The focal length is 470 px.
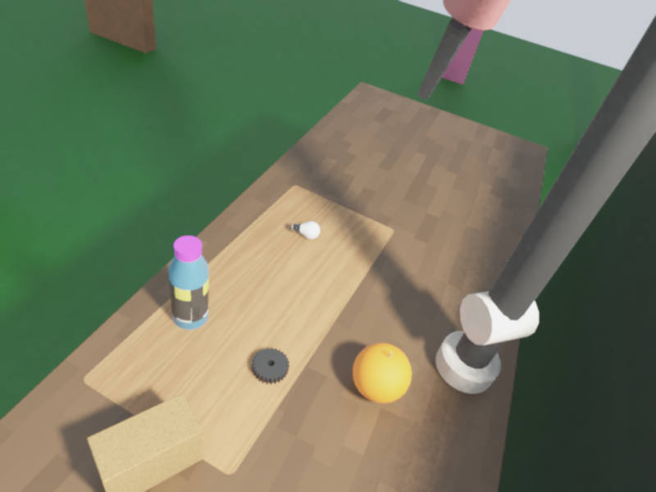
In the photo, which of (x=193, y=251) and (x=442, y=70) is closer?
(x=193, y=251)

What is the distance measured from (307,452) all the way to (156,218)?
1437 mm

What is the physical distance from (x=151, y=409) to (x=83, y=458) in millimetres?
96

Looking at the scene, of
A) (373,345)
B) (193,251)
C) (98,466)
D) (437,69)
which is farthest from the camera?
(437,69)

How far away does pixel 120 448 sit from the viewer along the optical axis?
1.406 ft

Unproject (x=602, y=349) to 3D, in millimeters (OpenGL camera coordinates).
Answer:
(459, -174, -792)

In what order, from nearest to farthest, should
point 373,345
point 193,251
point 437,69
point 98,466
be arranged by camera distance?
1. point 98,466
2. point 193,251
3. point 373,345
4. point 437,69

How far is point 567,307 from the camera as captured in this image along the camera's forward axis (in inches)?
40.88

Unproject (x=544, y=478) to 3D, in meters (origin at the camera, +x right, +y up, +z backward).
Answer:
(0.367, -0.394, -0.802)

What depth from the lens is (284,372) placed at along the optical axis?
1.886ft

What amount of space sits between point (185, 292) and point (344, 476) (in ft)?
0.90

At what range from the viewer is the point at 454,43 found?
0.57 metres

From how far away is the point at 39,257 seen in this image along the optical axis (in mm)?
1544

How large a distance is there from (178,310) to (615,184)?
1.601 ft

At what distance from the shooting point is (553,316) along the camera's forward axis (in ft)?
3.64

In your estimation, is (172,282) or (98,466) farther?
(172,282)

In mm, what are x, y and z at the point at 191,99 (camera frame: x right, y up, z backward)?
(-713, 765, -2471)

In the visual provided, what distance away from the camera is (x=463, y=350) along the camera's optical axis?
59.7 centimetres

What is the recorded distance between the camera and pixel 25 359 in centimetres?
128.4

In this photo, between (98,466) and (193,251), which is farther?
(193,251)

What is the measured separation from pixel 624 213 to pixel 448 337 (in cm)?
56.8

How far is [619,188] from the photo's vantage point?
3.403 ft

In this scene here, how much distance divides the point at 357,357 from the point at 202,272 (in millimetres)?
212
